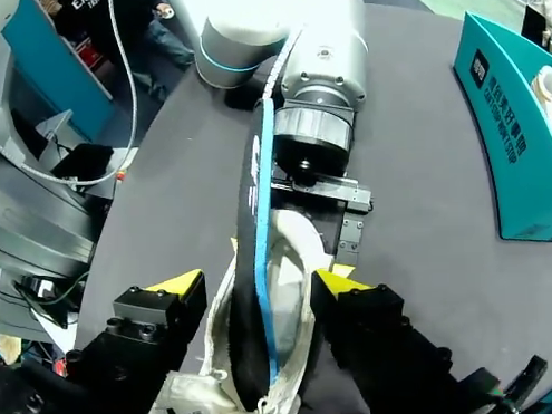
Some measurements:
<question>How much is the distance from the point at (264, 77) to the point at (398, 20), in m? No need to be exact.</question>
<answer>approx. 0.46 metres</answer>
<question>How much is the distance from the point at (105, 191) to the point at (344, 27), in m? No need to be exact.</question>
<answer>approx. 0.85 metres</answer>
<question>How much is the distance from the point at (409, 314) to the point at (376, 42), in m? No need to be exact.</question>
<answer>approx. 0.52 metres</answer>
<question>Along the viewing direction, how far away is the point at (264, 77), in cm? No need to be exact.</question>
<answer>approx. 40 centimetres</answer>
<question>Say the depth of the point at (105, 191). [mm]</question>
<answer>approx. 679 millimetres</answer>
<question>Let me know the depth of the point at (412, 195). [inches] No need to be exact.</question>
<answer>approx. 10 inches</answer>
